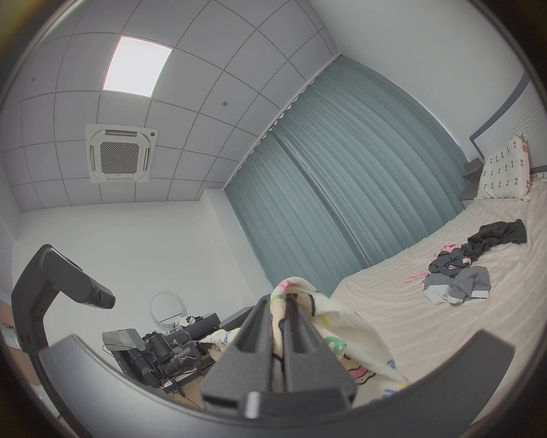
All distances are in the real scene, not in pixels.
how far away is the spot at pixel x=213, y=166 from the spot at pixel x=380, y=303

2.89 m

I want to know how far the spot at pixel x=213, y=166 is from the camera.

2.48 m

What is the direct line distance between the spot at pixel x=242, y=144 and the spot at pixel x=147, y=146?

1.48 m

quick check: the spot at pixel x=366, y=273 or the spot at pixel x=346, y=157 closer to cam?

The spot at pixel x=366, y=273

